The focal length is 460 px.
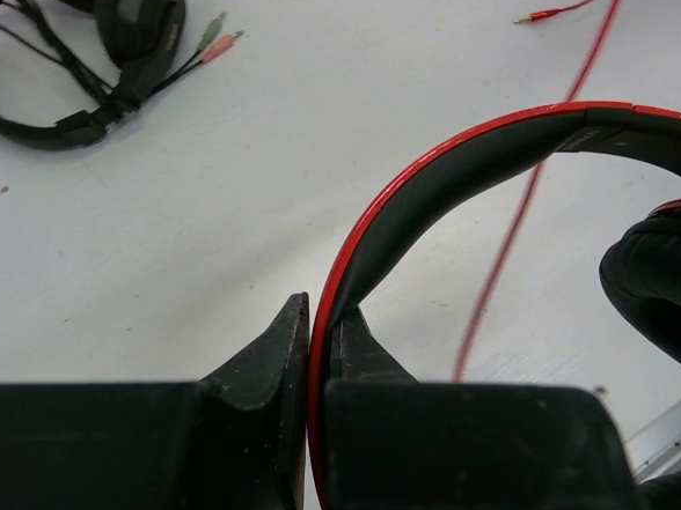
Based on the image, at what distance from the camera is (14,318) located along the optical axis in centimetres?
33.6

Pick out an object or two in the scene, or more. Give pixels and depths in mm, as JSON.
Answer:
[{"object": "black-padded headband", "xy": [491, 149], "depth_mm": 127}]

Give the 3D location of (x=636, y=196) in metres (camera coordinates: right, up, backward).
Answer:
(0.250, 0.050, -0.379)

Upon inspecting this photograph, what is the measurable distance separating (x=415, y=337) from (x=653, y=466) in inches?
7.72

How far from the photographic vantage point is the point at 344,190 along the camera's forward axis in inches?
14.63

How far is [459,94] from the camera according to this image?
398mm

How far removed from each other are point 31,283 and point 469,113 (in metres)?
0.38

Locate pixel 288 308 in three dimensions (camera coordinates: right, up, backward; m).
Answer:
(-0.015, -0.015, -0.132)

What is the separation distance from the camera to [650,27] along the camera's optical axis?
424 millimetres

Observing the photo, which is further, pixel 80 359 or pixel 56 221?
pixel 56 221

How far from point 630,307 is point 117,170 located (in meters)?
0.36

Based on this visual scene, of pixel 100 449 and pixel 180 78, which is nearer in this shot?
pixel 100 449

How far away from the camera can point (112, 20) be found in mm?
328

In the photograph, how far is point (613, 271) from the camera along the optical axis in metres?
0.15

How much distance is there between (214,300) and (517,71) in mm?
330

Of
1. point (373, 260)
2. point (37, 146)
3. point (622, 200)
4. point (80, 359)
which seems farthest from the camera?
point (622, 200)

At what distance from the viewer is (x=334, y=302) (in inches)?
4.70

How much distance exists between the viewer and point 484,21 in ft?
1.38
